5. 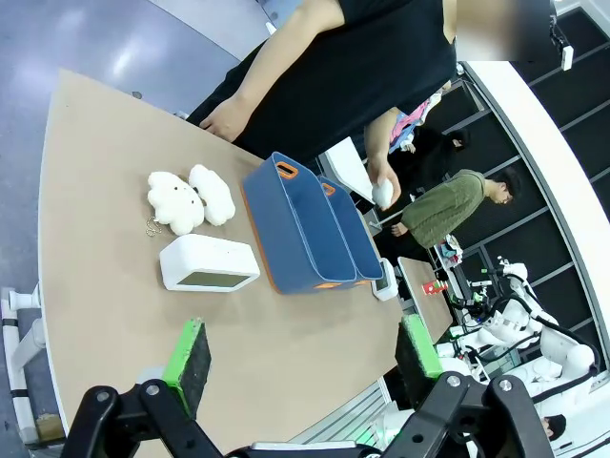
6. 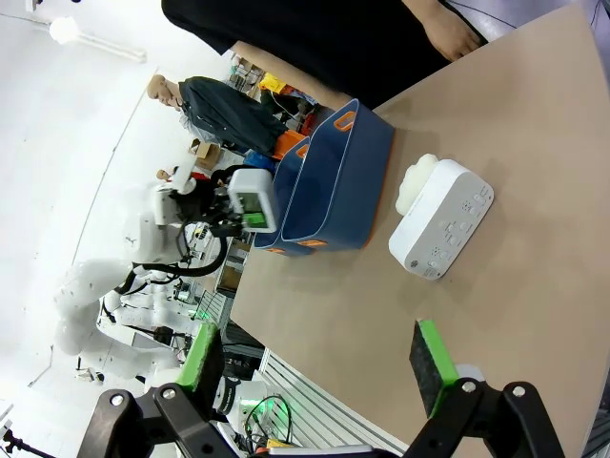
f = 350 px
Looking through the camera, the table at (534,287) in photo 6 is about 28.5 centimetres away.
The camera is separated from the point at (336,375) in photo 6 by 53.1 centimetres.
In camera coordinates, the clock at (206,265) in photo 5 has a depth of 40.0 centimetres.
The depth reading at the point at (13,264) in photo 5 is 90.4 centimetres.
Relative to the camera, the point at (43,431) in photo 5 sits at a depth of 69.9 centimetres.
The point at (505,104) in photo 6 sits 38.6 centimetres from the camera.
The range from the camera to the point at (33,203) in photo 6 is 360.0 centimetres.
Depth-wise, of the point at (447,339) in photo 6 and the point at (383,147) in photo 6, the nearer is the point at (447,339) in photo 6.
